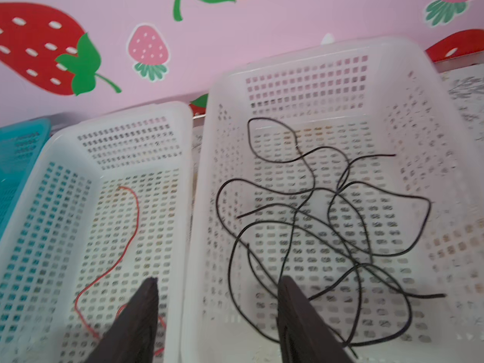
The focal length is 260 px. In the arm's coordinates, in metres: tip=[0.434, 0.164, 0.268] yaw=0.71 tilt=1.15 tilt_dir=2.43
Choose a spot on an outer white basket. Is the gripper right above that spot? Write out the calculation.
Outer white basket: pixel (361, 98)
Spot straight below the gripper: (284, 334)
Error right in the image: about 0.157 m
Error up in the image: about 0.261 m
Image right, in the arm's axes = (cos(yaw), sin(yaw)) = (cos(0.71), sin(0.71)) = (0.758, 0.652)
Image up, in the arm's axes = (-sin(yaw), cos(yaw)) = (-0.652, 0.758)
Move = error right * image right + error up * image up = 0.157 * (0.758, 0.652) + 0.261 * (-0.652, 0.758) = (-0.051, 0.300) m
Target = tip + move = (0.434, 0.164) + (-0.051, 0.300) = (0.383, 0.464) m
Length of the move = sqrt((-0.051)^2 + 0.300^2) = 0.304 m
Lined up (within 0.02 m)? 0.304 >= 0.02, so no
